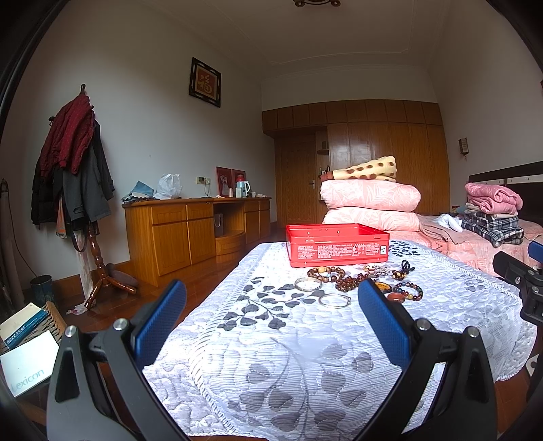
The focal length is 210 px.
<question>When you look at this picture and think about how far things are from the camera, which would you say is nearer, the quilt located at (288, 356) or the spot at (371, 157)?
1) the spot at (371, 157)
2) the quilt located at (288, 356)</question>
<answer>2</answer>
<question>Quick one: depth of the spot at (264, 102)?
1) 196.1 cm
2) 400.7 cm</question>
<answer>2</answer>
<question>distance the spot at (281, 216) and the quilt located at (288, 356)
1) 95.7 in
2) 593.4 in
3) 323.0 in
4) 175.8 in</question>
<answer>4</answer>
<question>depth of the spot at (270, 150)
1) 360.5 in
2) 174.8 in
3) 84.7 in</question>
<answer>2</answer>
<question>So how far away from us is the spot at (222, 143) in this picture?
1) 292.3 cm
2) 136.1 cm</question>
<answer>1</answer>
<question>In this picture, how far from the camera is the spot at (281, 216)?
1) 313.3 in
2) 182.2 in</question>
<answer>2</answer>
